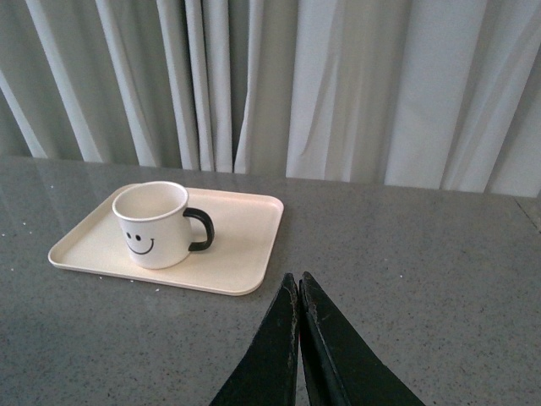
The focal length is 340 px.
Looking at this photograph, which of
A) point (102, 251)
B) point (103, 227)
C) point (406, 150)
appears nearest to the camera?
point (102, 251)

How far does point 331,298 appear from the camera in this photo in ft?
1.351

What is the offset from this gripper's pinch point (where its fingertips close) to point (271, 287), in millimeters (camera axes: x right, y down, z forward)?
(-7, 79, 328)

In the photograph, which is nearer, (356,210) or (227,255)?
(227,255)

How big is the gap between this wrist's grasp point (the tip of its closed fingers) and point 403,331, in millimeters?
324

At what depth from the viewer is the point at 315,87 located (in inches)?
20.99

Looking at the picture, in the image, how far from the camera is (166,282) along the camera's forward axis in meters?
0.421

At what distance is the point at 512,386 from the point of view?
1.035ft

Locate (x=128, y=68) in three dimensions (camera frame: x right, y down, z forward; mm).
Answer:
(-254, -246, 595)

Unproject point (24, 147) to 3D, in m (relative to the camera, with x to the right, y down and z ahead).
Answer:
(-0.598, -0.144, 0.808)

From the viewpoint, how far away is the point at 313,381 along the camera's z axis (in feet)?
0.266

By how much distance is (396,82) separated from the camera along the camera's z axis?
0.540 metres

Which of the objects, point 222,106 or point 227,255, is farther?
point 222,106

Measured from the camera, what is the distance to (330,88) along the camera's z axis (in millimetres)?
530

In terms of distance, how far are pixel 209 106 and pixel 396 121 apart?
1.081 feet

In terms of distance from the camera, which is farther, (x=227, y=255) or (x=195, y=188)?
(x=195, y=188)

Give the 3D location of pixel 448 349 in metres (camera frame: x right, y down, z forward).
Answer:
(0.186, 0.150, 0.350)

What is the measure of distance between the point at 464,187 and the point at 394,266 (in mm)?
270

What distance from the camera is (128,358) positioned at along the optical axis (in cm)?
34.5

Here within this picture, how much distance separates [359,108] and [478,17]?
195 millimetres

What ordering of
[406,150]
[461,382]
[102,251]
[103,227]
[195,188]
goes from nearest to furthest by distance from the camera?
[461,382] < [102,251] < [103,227] < [406,150] < [195,188]

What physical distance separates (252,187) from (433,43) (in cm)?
37.8

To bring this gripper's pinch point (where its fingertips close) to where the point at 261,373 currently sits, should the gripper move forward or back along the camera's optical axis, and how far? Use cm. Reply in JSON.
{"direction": "back", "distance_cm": 3.9}

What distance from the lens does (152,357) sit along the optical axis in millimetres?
345

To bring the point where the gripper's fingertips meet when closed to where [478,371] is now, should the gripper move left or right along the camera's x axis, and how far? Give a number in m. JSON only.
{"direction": "right", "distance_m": 0.197}

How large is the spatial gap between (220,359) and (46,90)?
691 mm

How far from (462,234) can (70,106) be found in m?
0.756
